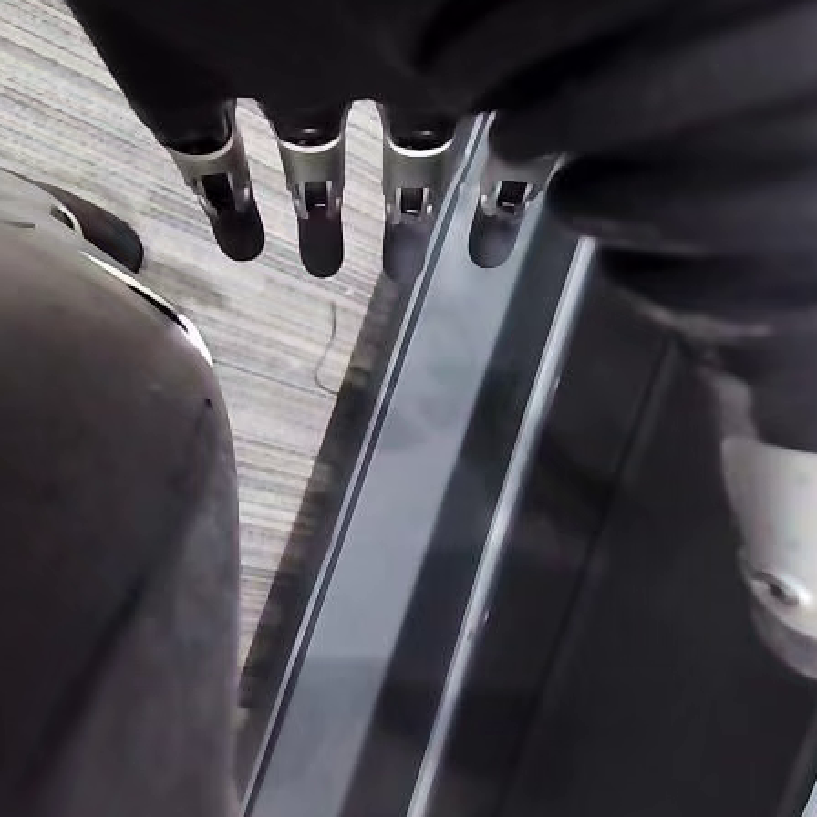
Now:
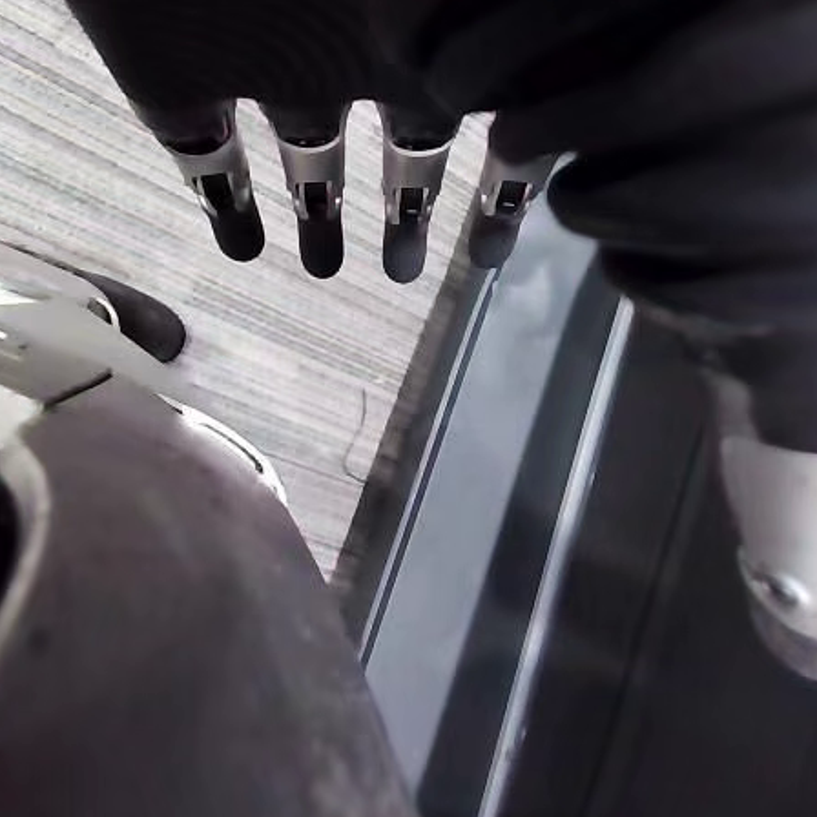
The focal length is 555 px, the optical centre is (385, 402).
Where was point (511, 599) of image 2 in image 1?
[478, 492]
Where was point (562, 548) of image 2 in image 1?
[526, 445]
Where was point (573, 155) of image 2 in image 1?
on the gripper
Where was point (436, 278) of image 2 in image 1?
hidden
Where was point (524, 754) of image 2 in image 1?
[486, 634]
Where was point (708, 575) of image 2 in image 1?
[663, 466]
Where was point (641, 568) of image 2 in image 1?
[601, 462]
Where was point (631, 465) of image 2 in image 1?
[595, 366]
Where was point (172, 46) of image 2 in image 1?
on the gripper
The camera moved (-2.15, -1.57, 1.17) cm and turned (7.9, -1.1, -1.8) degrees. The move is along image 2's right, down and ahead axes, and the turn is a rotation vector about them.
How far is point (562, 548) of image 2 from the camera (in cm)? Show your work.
Same point in image 1: (526, 445)
Lens distortion: small
With the camera's turn undone = (526, 445) rotated by (-7.9, 1.1, 1.8) degrees = (538, 528)
Disparity in x = 538 − 562 = -24 px
Pixels from centre = 538 − 385 = 153 px
Depth = (focal length × move right − pixels from centre × move ahead) / disparity = (555 × (-2.15) − 153 × 1.17) / (-24) = (-1193.25 − 179.01) / (-24) = -1372.26 / (-24) = 57.2 cm
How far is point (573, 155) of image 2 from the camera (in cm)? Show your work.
Same point in image 1: it moves with the camera, so can't triangulate
Estimated depth ≈ 6.6 cm
